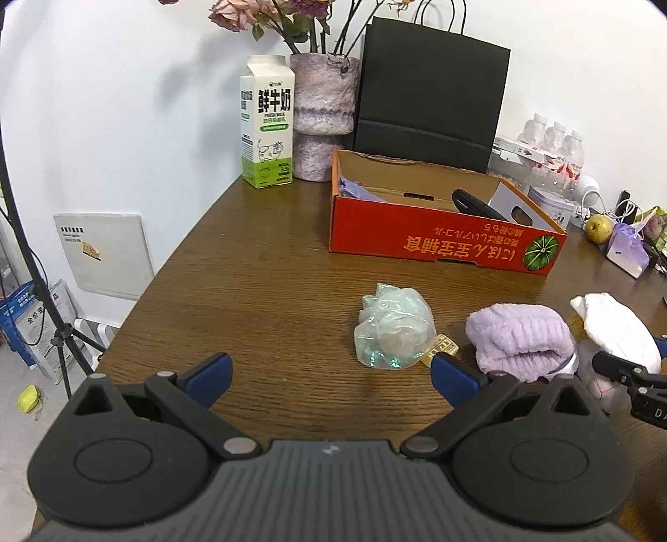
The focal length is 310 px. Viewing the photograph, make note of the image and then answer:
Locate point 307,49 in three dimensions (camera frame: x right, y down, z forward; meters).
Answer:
(-0.042, -0.406, 0.441)

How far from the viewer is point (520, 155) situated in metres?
0.482

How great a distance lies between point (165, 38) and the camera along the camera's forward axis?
464 millimetres

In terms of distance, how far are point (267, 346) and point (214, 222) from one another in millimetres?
234

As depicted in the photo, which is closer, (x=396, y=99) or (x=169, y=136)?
(x=396, y=99)

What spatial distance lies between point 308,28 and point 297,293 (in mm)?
429

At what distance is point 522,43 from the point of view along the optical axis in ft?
1.400

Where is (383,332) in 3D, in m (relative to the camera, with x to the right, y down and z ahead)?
(0.036, 0.037, 0.211)

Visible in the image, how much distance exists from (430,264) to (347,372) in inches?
7.52

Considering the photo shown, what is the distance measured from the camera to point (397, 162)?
1.659 ft

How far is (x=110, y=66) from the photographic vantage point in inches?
18.97

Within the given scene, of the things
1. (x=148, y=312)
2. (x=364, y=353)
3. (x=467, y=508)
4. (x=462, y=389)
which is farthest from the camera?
(x=148, y=312)

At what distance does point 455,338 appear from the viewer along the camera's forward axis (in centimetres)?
26.6

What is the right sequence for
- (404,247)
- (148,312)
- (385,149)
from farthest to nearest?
(385,149) → (404,247) → (148,312)

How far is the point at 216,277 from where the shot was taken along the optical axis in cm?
30.8

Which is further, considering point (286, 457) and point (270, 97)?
point (270, 97)

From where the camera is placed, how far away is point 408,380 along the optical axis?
8.92 inches

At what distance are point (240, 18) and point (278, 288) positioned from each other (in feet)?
1.218

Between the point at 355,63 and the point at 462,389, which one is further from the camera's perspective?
the point at 355,63

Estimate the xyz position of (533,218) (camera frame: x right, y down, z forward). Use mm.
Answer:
(320, -95, 410)

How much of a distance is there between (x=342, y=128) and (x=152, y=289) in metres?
0.397

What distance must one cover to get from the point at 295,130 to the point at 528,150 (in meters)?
0.436

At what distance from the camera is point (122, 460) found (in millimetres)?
45
